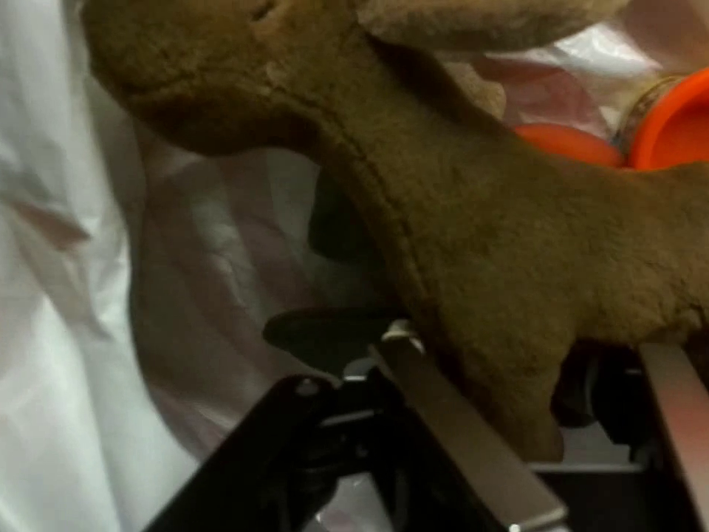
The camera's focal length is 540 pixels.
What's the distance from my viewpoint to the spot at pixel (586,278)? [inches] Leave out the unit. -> 4.5
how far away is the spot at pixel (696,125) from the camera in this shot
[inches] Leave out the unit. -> 6.8
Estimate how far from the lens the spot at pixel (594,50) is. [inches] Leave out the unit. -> 7.4
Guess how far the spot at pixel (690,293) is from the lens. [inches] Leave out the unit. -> 4.4
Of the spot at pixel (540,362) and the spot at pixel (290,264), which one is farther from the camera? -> spot at pixel (290,264)
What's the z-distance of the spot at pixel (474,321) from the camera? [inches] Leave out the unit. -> 4.6
